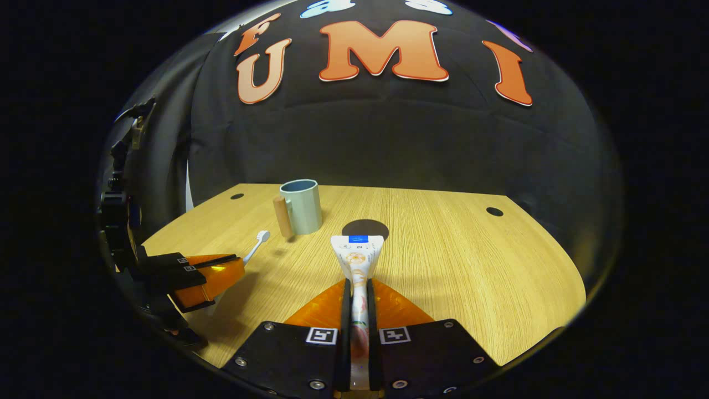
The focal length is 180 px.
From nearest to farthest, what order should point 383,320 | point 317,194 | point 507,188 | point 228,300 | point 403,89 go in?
point 383,320 → point 228,300 → point 317,194 → point 403,89 → point 507,188

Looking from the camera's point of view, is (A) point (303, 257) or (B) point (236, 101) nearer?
(A) point (303, 257)

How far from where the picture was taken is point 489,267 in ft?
0.753

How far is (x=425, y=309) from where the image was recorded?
0.600 feet

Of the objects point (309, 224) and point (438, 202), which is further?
point (438, 202)

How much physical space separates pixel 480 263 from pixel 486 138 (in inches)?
16.49

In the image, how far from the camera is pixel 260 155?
61.2 cm

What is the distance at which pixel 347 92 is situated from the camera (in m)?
0.427

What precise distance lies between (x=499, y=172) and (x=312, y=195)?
59.5cm

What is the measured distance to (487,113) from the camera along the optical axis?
350 mm

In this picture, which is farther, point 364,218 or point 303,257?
point 364,218

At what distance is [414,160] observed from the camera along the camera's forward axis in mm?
514

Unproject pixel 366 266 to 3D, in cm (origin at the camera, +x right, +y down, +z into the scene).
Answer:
(0.9, 6.0, 14.3)

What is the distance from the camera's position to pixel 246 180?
702mm

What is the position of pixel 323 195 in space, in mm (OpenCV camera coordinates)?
(-102, -29, 539)

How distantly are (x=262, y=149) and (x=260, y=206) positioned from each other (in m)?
0.288

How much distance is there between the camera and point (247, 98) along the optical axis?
0.484 m

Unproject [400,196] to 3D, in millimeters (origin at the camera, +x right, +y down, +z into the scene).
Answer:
(131, -25, 523)

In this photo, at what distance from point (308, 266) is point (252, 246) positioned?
13.6 centimetres

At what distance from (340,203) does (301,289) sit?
30.5 centimetres

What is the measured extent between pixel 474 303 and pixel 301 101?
70.6 cm

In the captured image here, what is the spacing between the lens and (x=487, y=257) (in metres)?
0.254

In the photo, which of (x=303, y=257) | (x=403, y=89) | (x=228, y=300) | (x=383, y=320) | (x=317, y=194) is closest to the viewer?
(x=383, y=320)
